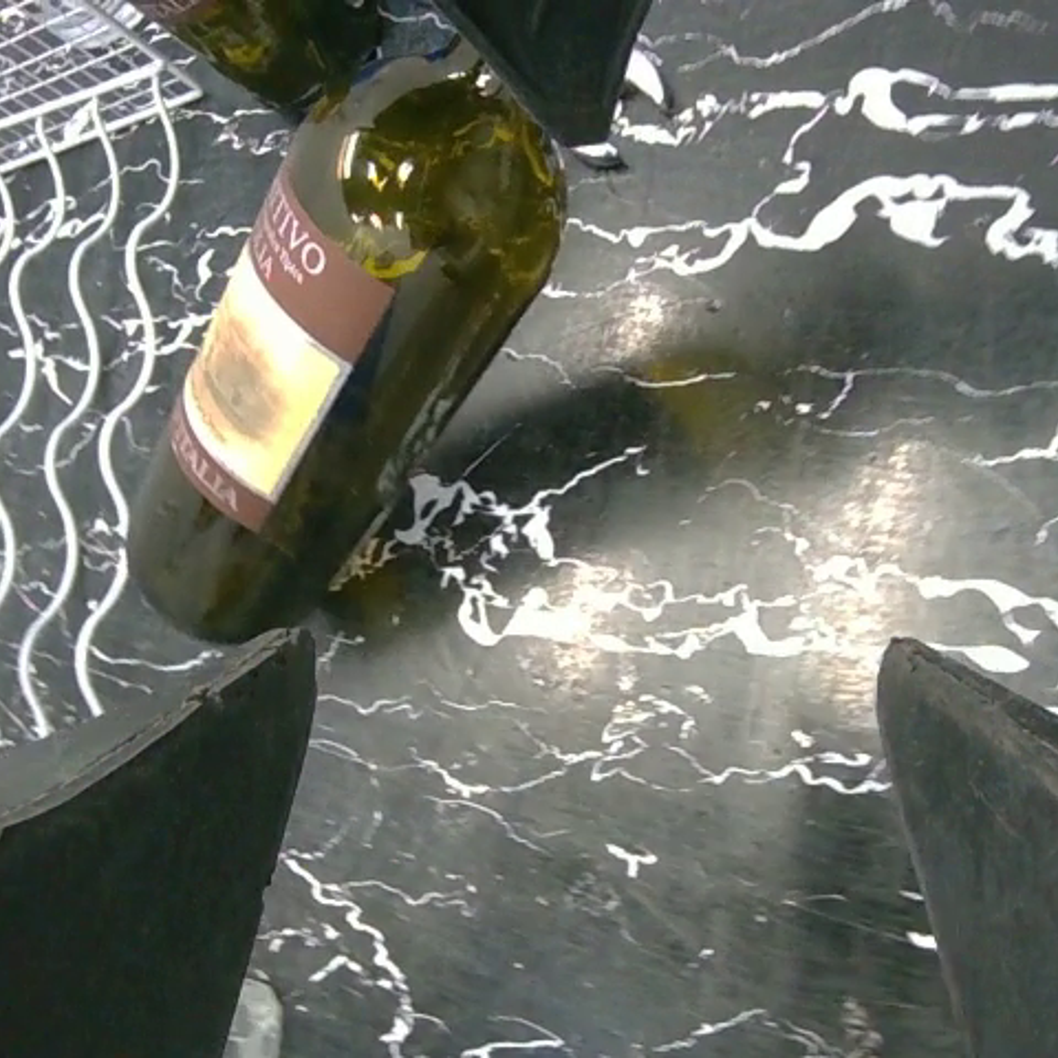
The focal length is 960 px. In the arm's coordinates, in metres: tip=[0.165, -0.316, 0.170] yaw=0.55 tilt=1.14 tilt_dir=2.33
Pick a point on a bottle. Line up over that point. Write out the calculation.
Bottle: at (331, 331)
Where the gripper would land: (816, 700)
Error right in the image ≈ -0.094 m
Error up in the image ≈ 0.088 m
Image right, in the arm's axes = (cos(yaw), sin(yaw)) = (cos(0.55), sin(0.55)) = (0.853, 0.523)
Image up, in the arm's axes = (-sin(yaw), cos(yaw)) = (-0.523, 0.853)
Move = error right · image right + error up · image up = -0.094 · (0.853, 0.523) + 0.088 · (-0.523, 0.853) = (-0.126, 0.026) m
Target = tip + move = (0.165, -0.316) + (-0.126, 0.026) = (0.039, -0.290) m
Distance to move = √((-0.126)² + 0.026²) = 0.129 m
Already lined up (within 0.02 m)? 0.129 ≥ 0.02, so no
